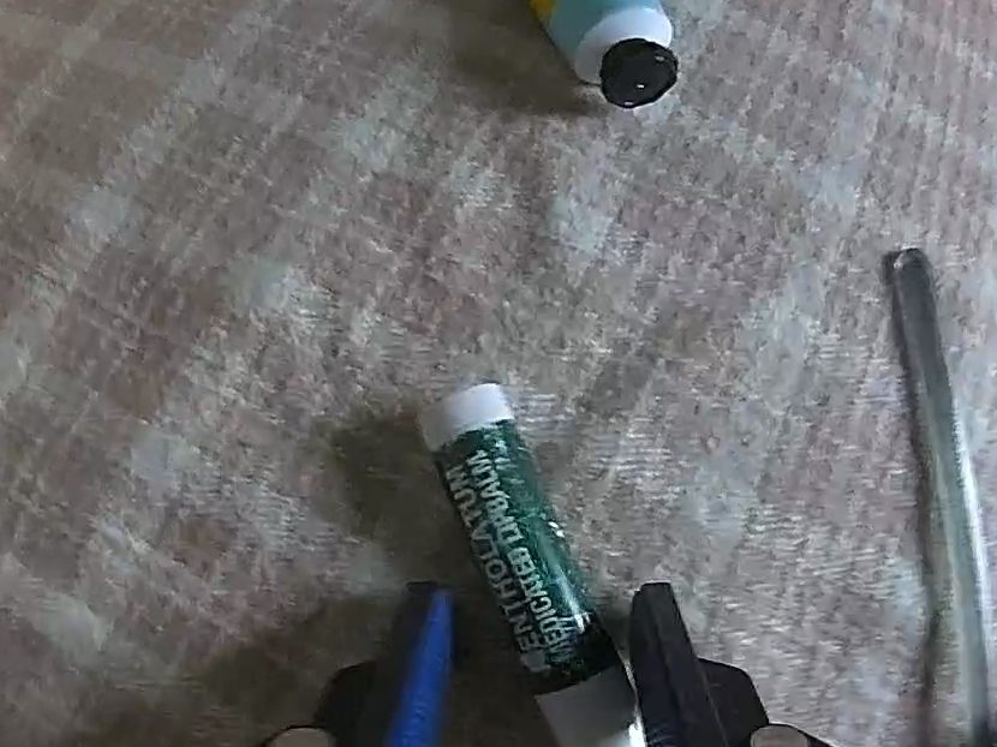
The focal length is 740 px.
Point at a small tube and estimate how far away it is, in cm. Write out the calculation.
Position in the image: (573, 667)
Endpoints: (496, 603), (575, 568)
Size in the image = sqrt((575 - 496)**2 + (603 - 568)**2) = 86 px
Real size ~ 1.3 cm
Distance = focal length * real size / size in the image = 740 * 1.3 / 86 = 11.2 cm
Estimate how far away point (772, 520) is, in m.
0.126
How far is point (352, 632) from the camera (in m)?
0.114
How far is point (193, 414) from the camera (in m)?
0.120
